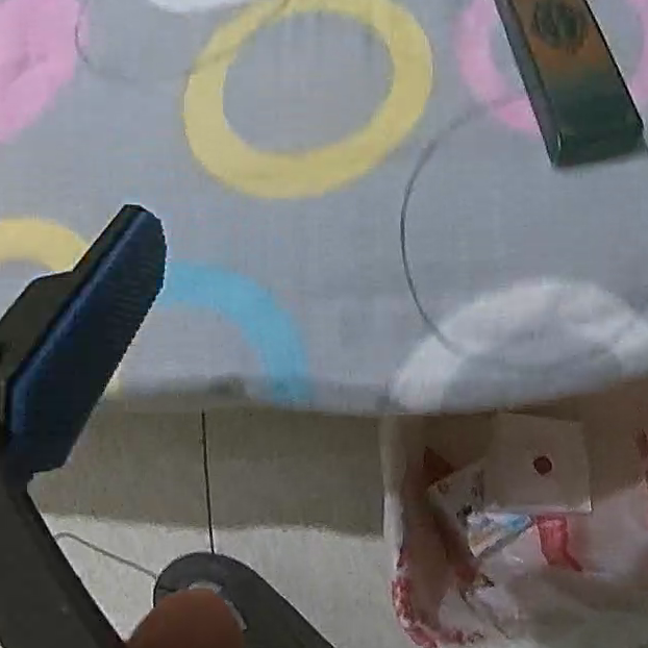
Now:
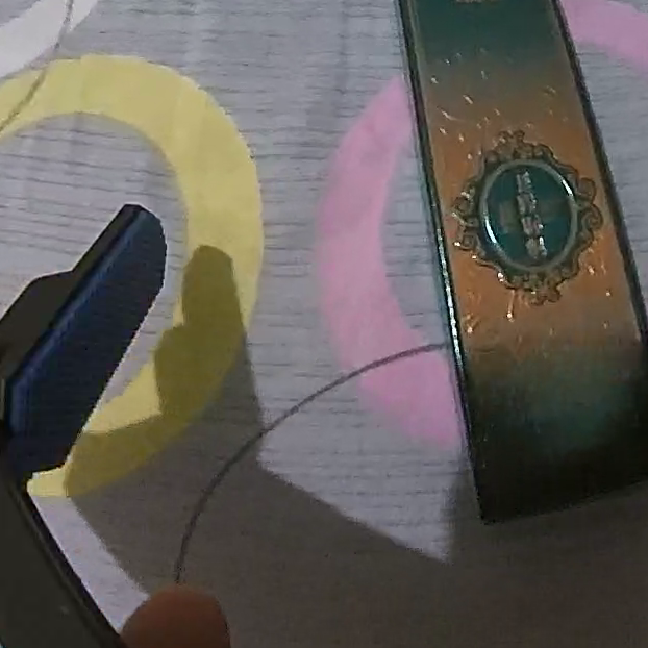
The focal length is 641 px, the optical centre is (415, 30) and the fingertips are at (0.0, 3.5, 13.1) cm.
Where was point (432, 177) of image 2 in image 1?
[515, 11]
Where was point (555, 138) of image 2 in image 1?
out of view
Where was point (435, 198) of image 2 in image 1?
[518, 19]
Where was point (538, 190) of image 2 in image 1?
[561, 16]
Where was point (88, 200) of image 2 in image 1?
[330, 49]
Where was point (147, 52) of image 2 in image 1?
out of view
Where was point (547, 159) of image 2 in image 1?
[564, 5]
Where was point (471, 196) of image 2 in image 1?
[532, 17]
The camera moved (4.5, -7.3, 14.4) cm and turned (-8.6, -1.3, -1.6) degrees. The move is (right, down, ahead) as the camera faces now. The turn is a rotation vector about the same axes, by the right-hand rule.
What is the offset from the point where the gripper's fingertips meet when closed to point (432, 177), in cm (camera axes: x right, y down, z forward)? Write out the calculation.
In image 1: (515, 11)
Lens distortion: small
Without the rotation = (515, 11) rotated by (8.6, 1.3, 1.6) degrees = (534, -84)
Shift in y = -84 - 177 = -261 px
Pixels from centre = -84 - 30 = -114 px
Depth = (focal length · move down - pixels from centre · move ahead) / shift = (641 · (-7.3) - (-114) · 14.4) / (-261) = (-4679.3 - (-1641.6)) / (-261) = -3037.7 / (-261) = 11.6 cm
Right of the camera = (x - centre x) · depth / focal length = (432 - 415) · 11.6 / 641 = 0.3 cm
Down from the camera = (y - centre y) · depth / focal length = (177 - 30) · 11.6 / 641 = 2.7 cm
From the fingertips = (right, down, depth) - fingertips = (0.3, 2.7, 11.6) - (0.0, 3.5, 13.1) = (0.3, -0.8, -1.5) cm
If I closed now, would that point be between the fingertips? maybe
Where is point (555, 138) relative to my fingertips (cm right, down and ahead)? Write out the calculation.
In image 1: out of view, so can't triangulate
Depth by eye ≈ 12.1 cm
Right of the camera = (x - centre x) · depth / focal length = (555 - 415) · 12.1 / 641 = 2.6 cm
Down from the camera = (y - centre y) · depth / focal length = (138 - 30) · 12.1 / 641 = 2.0 cm
From the fingertips = (right, down, depth) - fingertips = (2.6, 2.0, 12.1) - (0.0, 3.5, 13.1) = (2.6, -1.5, -1.0) cm
If I closed now, would that point be between the fingertips? maybe
